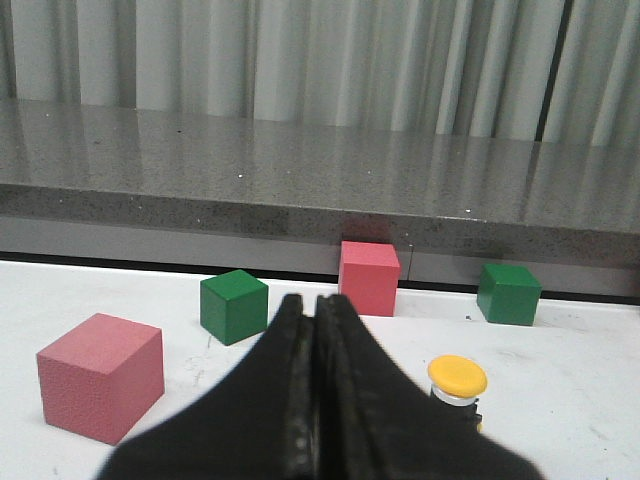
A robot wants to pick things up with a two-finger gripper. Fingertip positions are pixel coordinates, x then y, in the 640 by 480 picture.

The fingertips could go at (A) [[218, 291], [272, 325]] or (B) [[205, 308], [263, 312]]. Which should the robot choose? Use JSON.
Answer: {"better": "A", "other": "too_narrow"}

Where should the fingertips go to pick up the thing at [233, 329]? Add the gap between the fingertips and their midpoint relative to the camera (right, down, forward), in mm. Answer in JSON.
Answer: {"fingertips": [[192, 306], [277, 315]], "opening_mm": 83, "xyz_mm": [-84, 90, 476]}

